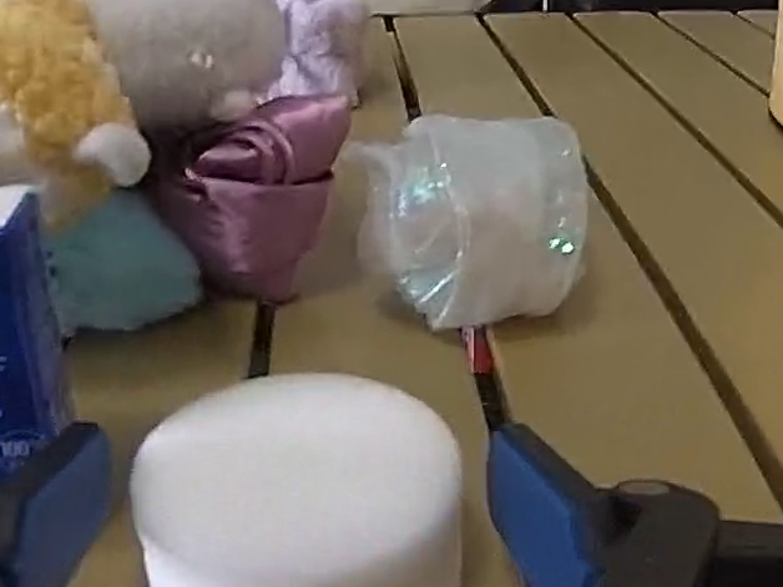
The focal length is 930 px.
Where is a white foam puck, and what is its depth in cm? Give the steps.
Position in the image: (296, 509)
Edges: (139, 534), (459, 534)
Size in pixels = 459 − 139 = 320 px
Actual size ≈ 5.6 cm
Distance = focal length × actual size ÷ size in pixels = 930 × 5.6 ÷ 320 = 16.3 cm
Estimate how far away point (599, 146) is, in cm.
37.6
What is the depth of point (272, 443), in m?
0.165
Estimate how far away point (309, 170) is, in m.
0.267
